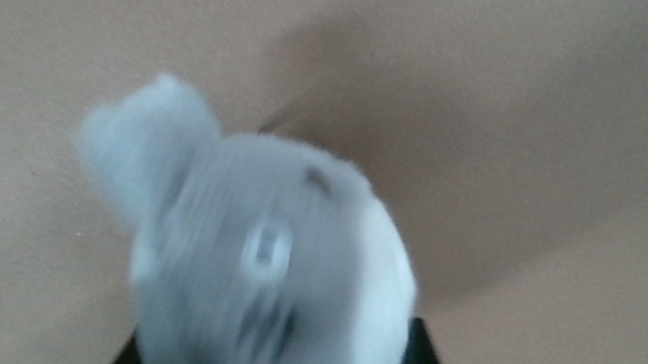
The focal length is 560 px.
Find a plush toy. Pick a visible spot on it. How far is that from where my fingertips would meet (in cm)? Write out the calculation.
Where the fingertips would meet: at (281, 341), depth: about 16.4 cm
Plush toy: at (272, 272), depth: about 12.1 cm
Ahead = object depth - fingertip depth = 12.1 - 16.4 = -4.3 cm
Right of the fingertips: about 0.1 cm
Down from the fingertips: about -3.1 cm
Straight-line distance = sqrt(ahead^2 + right^2 + down^2) = sqrt((-4.3)^2 + 0.1^2 + (-3.1)^2) = 5.3 cm
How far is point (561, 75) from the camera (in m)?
0.181
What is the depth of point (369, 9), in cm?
18.4
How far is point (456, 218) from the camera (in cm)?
19.7
